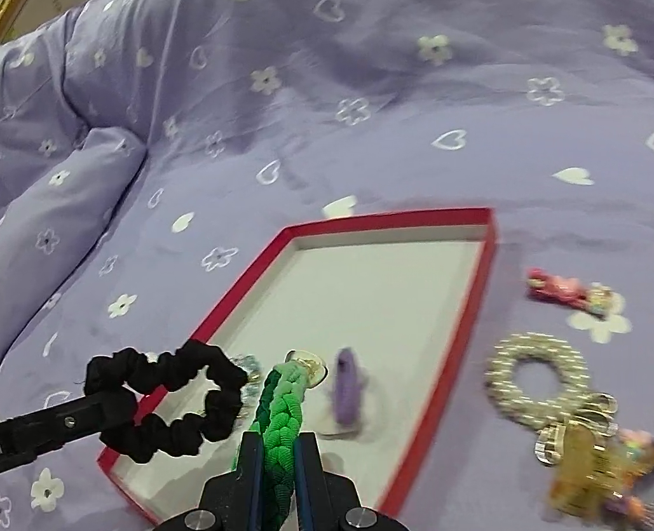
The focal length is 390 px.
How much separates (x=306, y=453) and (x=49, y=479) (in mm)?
292

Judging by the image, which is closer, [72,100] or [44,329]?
[44,329]

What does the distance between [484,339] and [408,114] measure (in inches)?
12.71

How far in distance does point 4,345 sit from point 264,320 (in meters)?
0.495

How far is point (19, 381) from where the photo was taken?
398mm

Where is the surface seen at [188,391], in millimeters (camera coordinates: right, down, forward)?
(-111, 99, 287)

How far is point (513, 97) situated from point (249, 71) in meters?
0.358

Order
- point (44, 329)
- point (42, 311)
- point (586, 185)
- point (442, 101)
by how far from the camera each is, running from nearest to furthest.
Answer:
1. point (586, 185)
2. point (442, 101)
3. point (44, 329)
4. point (42, 311)

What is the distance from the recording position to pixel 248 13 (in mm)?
475

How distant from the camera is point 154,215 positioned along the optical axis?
1.951ft

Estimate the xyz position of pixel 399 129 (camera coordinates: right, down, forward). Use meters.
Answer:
(0.089, -0.165, 0.445)

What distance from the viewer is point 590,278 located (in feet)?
0.728

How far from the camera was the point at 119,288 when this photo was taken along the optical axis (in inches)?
18.71

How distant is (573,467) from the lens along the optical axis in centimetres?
12.8

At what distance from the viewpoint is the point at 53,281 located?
561mm

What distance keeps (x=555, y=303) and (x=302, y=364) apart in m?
0.175

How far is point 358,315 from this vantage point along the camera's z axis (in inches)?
11.28

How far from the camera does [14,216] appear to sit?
55.3cm

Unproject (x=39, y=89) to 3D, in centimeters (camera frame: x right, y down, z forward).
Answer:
(-64.4, -46.7, 68.0)

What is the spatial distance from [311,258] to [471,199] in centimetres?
16.1

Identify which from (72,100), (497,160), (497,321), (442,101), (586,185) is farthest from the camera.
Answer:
(72,100)

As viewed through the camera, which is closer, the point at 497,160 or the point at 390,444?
the point at 390,444

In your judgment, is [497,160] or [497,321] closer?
[497,321]
